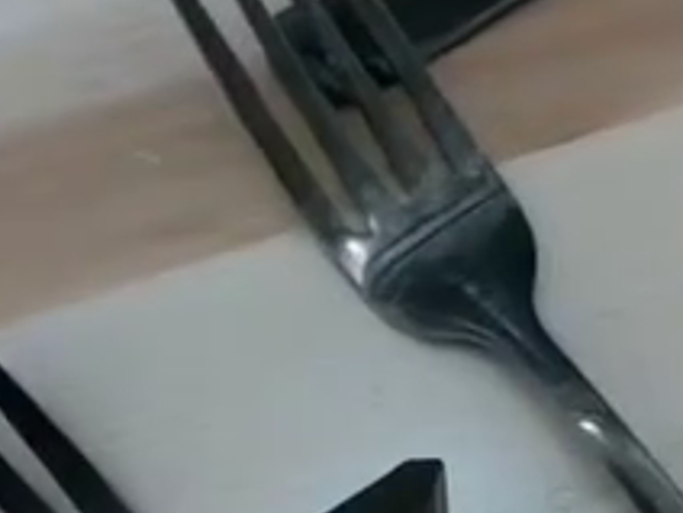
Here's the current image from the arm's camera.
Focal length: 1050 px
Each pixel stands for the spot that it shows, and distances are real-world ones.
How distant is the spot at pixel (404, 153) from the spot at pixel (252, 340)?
around 1.3 in

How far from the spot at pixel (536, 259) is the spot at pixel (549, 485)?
around 1.2 in

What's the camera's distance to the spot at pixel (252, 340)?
around 5.3 in

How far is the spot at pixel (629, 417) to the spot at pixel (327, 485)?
around 1.5 in

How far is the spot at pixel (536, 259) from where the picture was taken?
around 5.3 in

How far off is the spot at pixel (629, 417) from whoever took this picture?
around 4.9 in

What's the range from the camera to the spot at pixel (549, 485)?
around 4.8 in

